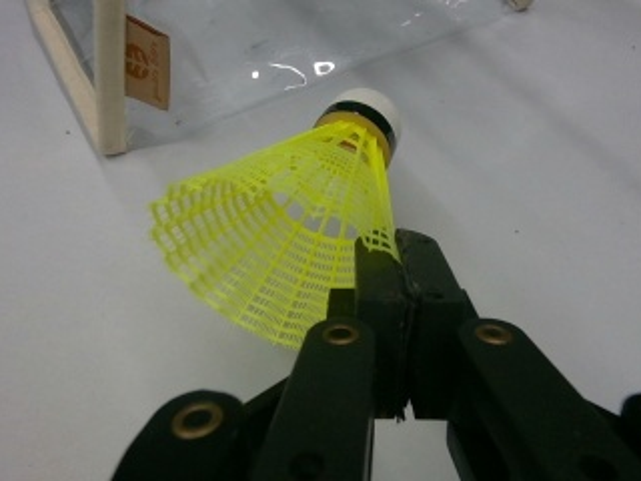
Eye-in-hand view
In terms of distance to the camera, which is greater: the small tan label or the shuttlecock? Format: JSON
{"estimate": "small tan label"}
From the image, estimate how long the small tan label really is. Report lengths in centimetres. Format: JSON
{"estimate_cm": 2.9}
